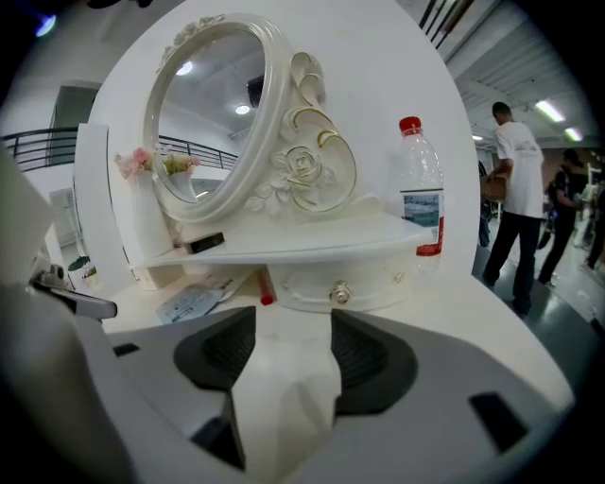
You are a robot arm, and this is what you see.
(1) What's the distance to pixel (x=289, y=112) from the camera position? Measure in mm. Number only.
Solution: 187
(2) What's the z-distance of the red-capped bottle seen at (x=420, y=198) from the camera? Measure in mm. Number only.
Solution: 143
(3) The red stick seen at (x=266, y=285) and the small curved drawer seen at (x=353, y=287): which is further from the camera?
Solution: red stick
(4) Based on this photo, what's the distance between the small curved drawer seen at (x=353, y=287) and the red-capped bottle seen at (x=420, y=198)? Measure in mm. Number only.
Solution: 139
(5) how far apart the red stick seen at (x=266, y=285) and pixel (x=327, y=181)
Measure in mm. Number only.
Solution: 198
